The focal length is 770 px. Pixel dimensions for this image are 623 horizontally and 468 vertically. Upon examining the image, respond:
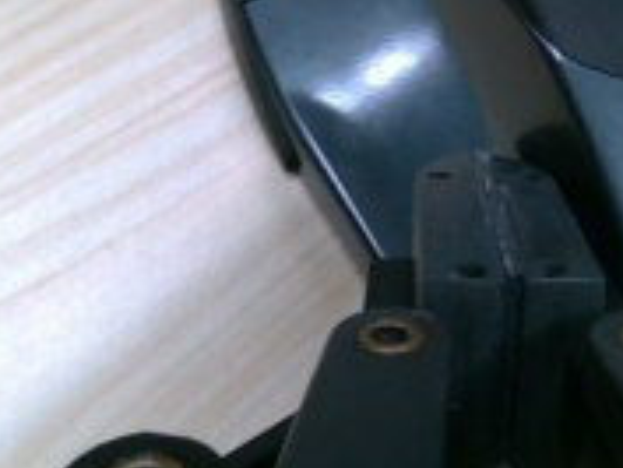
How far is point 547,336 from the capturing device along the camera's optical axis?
0.082 meters

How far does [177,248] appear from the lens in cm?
17.1

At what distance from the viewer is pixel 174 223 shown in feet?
0.566

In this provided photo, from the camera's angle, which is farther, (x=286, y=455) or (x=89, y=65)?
(x=89, y=65)

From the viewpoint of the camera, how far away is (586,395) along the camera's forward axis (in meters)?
0.076

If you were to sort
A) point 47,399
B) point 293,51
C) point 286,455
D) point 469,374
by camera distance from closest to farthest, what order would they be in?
point 286,455
point 469,374
point 47,399
point 293,51

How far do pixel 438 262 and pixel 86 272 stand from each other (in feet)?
0.330

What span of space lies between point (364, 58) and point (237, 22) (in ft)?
0.100

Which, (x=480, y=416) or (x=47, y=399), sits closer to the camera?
(x=480, y=416)

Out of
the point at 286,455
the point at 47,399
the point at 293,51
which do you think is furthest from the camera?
the point at 293,51

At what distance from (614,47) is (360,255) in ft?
0.289

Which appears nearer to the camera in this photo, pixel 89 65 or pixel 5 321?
pixel 5 321

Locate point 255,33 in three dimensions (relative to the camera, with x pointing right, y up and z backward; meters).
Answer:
(-0.012, 0.046, -0.179)

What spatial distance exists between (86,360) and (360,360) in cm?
10.0

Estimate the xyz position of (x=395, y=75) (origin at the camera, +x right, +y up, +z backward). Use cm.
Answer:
(2.0, 3.7, -17.9)

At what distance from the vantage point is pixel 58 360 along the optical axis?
16.1 cm

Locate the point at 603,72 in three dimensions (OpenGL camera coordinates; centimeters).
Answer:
(3.5, 1.9, -8.7)

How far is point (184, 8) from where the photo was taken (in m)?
0.193

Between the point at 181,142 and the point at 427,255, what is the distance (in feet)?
0.339

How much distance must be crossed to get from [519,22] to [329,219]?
0.298 feet

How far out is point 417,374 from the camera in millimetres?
71

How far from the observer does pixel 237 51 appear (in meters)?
0.186

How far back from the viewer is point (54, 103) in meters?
0.181
